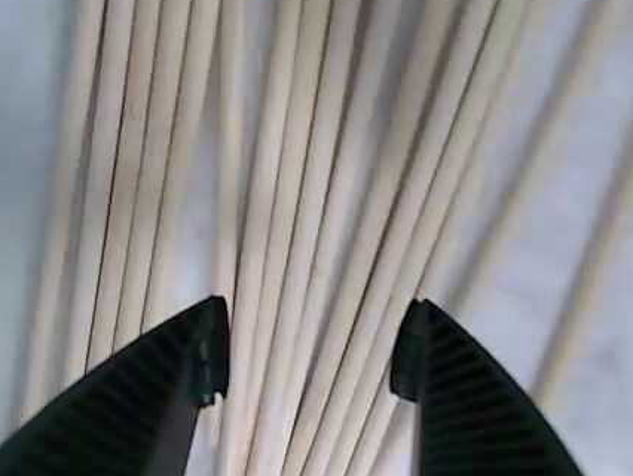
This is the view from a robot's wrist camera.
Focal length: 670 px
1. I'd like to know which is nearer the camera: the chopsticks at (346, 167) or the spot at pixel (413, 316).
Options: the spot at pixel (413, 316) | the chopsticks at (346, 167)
the spot at pixel (413, 316)
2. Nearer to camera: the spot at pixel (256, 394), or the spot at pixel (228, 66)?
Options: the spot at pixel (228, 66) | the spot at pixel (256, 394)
the spot at pixel (228, 66)
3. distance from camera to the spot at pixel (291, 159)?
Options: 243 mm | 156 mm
156 mm
